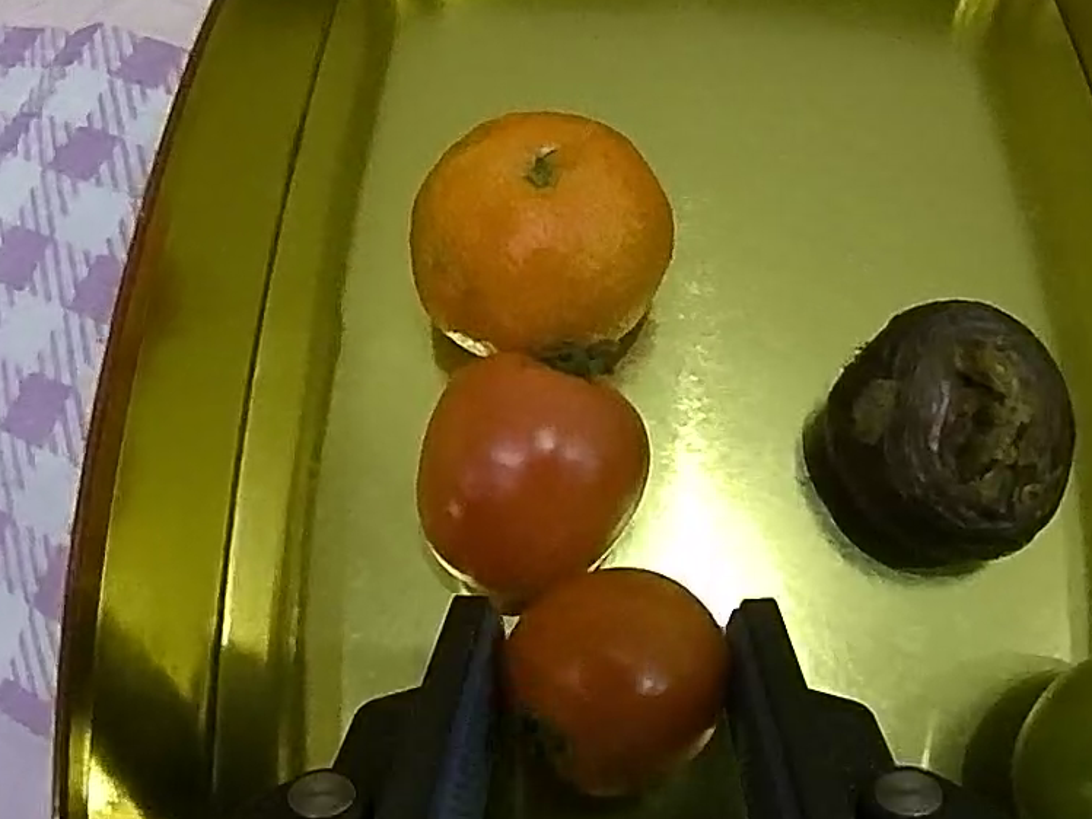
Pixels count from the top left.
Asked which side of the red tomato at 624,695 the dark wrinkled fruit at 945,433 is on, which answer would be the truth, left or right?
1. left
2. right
2.
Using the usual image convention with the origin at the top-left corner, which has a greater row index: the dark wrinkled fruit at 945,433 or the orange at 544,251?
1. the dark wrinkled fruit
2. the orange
1.
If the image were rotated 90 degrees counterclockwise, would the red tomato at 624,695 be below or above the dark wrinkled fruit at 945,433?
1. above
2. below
2.
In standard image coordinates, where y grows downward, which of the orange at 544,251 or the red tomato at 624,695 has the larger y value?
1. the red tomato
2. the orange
1.
